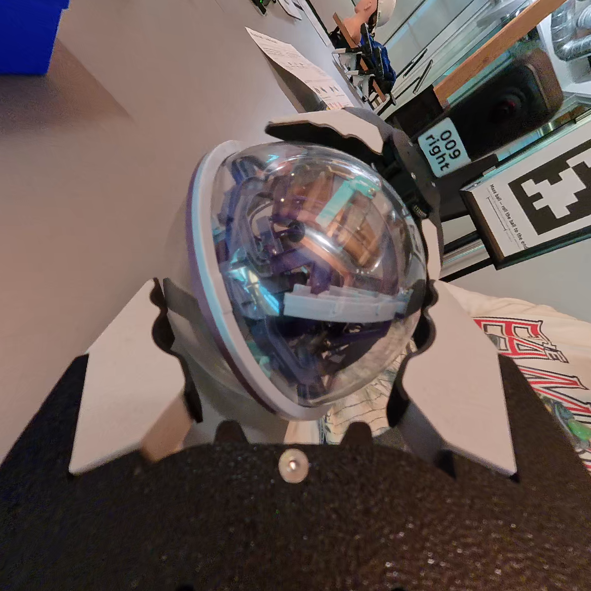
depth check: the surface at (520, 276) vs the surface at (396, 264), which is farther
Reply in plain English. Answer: The surface at (520, 276) is further away.
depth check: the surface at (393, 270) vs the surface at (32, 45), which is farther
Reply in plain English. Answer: The surface at (32, 45) is further away.
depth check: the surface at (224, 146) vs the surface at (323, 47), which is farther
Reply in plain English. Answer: The surface at (323, 47) is further away.
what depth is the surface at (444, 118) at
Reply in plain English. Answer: That's 194 millimetres.
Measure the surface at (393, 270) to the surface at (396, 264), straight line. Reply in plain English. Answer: Just about 4 millimetres.
